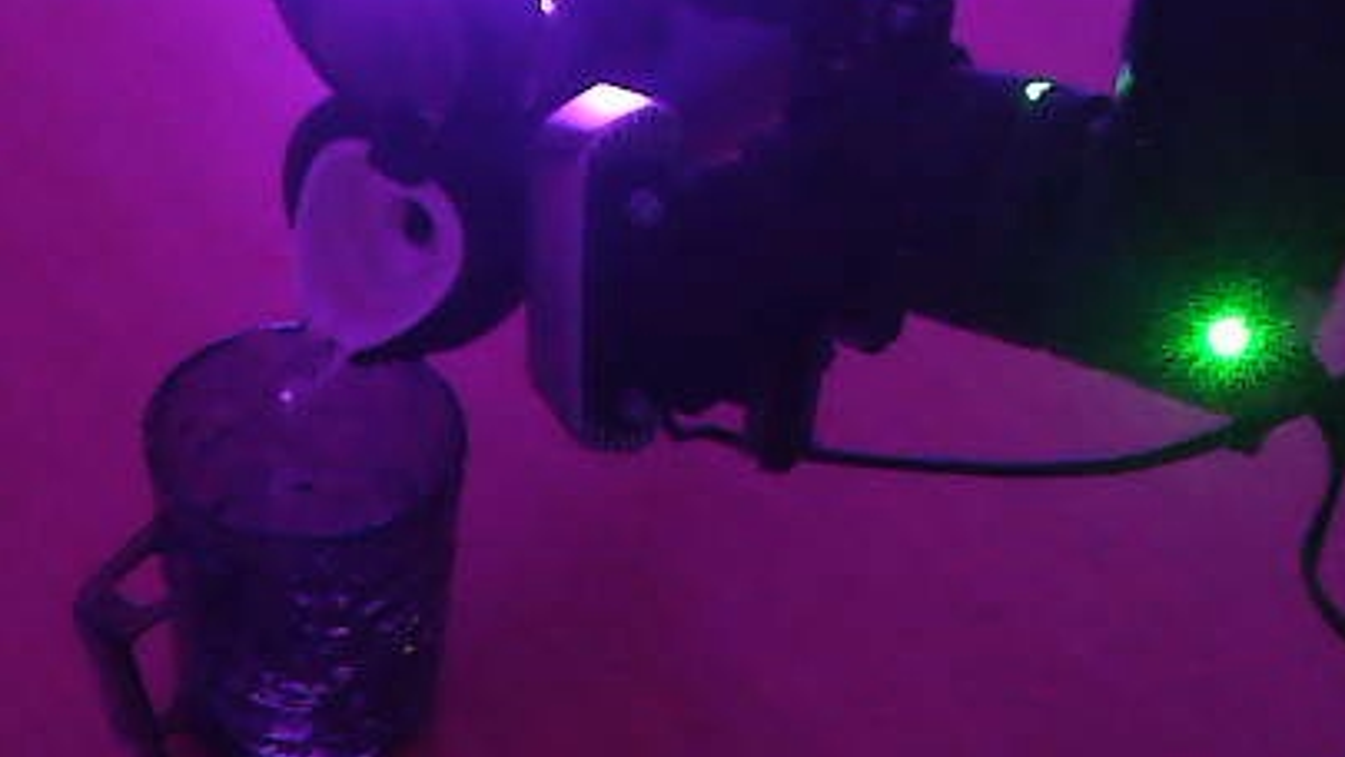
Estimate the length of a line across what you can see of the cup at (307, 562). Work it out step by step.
Physical span ≈ 7.7 cm
Edge pixels: (133, 541), (446, 580)
Apparent span = sqrt((446 - 133)^2 + (580 - 541)^2) = 315 px
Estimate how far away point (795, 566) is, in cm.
48.0
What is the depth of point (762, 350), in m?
0.34
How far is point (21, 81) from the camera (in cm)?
65.4
